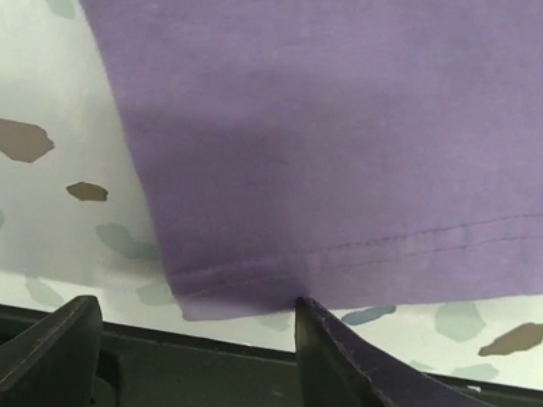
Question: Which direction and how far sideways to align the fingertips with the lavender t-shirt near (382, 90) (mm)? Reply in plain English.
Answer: Estimate: 42 mm to the right.

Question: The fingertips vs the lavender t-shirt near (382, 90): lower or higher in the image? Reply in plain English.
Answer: The fingertips are lower in the image.

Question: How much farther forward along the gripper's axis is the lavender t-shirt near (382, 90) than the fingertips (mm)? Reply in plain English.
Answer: Estimated 13 mm.

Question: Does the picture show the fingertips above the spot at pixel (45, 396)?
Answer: Yes.

